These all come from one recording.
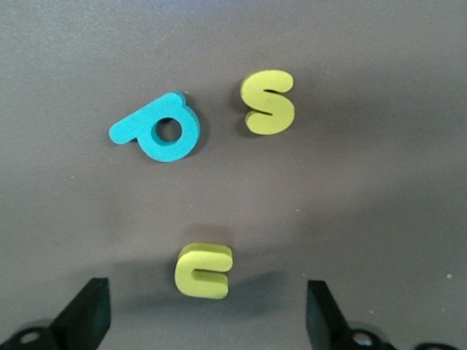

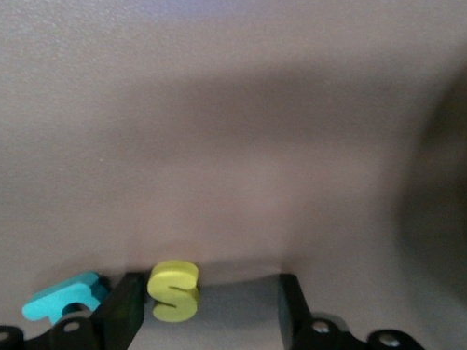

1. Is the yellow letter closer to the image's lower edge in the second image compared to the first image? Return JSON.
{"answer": "yes"}
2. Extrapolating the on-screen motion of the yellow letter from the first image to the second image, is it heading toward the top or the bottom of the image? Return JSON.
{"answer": "the bottom"}
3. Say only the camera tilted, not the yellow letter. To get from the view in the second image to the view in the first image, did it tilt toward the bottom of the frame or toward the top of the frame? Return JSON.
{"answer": "toward the bottom of the frame"}
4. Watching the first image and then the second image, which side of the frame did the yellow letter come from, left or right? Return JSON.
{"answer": "right"}
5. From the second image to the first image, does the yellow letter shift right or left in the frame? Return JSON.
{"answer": "right"}
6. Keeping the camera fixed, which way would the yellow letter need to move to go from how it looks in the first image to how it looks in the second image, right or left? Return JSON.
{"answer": "left"}
